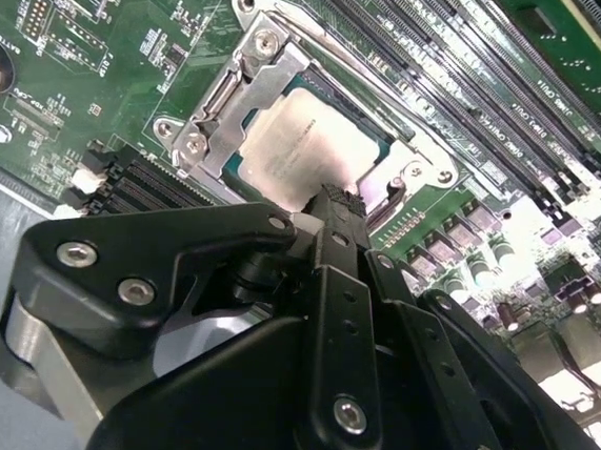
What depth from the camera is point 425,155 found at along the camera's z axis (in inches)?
6.12

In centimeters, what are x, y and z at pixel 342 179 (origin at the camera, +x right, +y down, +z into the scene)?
(1.6, -1.7, 15.8)

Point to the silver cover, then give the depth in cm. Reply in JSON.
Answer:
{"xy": [231, 99], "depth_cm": 14.7}

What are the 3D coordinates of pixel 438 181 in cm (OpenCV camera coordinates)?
(5.3, -1.7, 16.0)

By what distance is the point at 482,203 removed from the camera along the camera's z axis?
6.47 inches

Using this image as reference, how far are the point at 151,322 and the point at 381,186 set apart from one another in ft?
0.362

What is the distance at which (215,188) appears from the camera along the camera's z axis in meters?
0.171

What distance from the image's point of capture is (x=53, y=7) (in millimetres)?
143

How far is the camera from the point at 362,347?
7.8 centimetres

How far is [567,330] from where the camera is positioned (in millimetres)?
186

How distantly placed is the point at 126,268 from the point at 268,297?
0.145 ft

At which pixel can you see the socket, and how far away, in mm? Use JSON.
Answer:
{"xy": [428, 161], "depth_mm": 156}

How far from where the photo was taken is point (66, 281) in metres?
0.066

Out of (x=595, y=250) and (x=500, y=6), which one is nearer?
(x=500, y=6)

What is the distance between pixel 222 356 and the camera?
0.231ft

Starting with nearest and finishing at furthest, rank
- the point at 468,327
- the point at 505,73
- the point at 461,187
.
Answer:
the point at 468,327
the point at 505,73
the point at 461,187

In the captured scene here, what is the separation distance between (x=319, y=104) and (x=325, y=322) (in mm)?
88

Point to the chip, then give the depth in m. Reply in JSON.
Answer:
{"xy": [299, 142], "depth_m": 0.151}

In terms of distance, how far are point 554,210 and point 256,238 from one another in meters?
0.112

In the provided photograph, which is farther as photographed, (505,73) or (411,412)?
(505,73)
